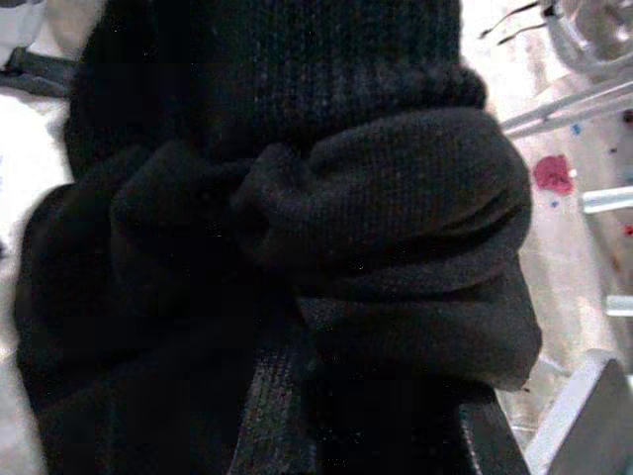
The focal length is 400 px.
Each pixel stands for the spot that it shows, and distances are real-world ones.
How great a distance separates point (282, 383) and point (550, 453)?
0.821m

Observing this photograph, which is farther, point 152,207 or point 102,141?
point 102,141

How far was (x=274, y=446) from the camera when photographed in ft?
0.189

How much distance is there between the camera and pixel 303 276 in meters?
0.065

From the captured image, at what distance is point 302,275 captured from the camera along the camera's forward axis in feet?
0.213

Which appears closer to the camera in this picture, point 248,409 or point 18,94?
point 248,409

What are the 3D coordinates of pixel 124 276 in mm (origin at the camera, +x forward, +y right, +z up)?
(87, -42, -9)

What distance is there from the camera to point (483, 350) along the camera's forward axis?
0.200 feet

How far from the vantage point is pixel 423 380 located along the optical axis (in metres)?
0.061

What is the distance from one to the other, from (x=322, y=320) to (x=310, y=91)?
3.6 centimetres

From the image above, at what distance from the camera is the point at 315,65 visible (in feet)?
0.199

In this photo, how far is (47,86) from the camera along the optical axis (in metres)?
0.694

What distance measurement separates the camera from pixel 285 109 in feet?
0.202

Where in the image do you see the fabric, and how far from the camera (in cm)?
(327, 228), 5.7 cm

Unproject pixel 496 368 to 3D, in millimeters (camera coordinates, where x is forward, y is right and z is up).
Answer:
(62, 28, -21)

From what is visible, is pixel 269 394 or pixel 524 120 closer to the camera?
pixel 269 394

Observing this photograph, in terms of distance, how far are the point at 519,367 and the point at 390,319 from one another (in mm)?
25

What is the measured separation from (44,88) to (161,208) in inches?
31.62
